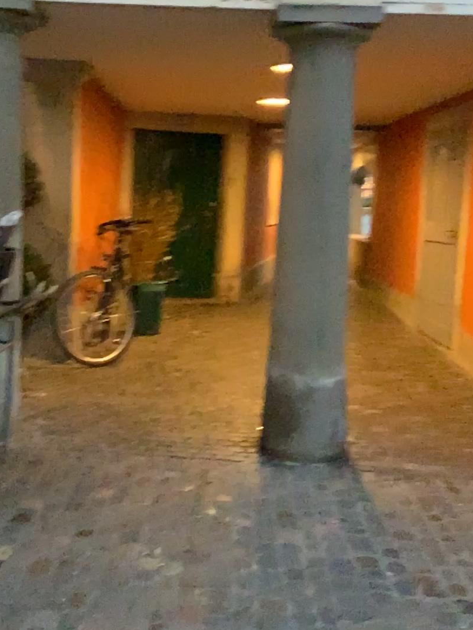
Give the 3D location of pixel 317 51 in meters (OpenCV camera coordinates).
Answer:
(0.41, -1.32, 4.64)

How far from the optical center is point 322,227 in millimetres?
4652

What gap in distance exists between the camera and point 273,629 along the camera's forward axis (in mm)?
2935

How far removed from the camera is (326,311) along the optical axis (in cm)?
480

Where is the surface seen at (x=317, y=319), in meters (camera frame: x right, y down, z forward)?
(0.41, 0.03, 4.76)

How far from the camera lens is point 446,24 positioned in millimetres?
4644

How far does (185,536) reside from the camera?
3.63m

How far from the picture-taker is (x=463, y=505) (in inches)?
167

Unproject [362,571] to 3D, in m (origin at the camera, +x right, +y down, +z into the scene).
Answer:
(0.45, 0.92, 3.41)

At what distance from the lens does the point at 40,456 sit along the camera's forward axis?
4531mm

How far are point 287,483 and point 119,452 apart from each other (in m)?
0.91

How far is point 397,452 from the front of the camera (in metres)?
5.01

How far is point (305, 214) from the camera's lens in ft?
15.2

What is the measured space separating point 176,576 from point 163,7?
2675 millimetres

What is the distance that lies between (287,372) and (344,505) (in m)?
0.87
